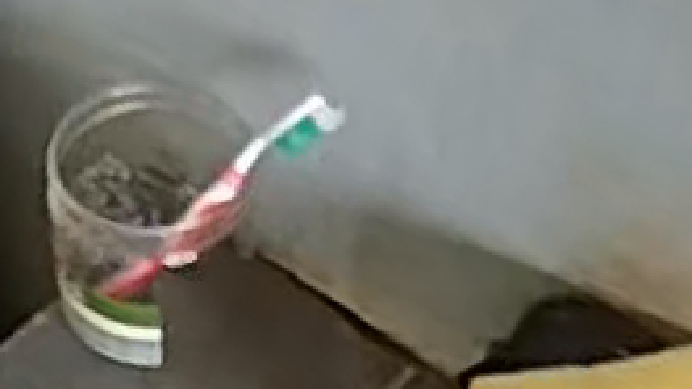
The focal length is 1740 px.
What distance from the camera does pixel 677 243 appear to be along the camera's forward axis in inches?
25.63

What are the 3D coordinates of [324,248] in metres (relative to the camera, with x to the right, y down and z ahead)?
(-0.010, 0.024, 0.783)

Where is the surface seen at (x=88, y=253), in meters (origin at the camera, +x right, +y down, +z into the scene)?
(-0.114, 0.026, 0.765)

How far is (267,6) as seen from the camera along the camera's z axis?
28.66 inches

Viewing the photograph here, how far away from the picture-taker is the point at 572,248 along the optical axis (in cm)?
68.7

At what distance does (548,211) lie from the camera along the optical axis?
2.258ft

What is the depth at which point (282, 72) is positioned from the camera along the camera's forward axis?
749mm

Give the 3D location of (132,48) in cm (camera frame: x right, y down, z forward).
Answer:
(-9.7, -6.7, 79.5)

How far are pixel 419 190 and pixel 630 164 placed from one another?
0.381ft

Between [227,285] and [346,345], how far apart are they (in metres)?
0.06

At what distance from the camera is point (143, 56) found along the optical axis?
0.79 metres

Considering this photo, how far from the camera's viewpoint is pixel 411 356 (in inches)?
31.49

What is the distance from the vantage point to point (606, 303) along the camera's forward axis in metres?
0.69

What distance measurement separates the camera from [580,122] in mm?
651

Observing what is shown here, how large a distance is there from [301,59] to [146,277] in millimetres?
122
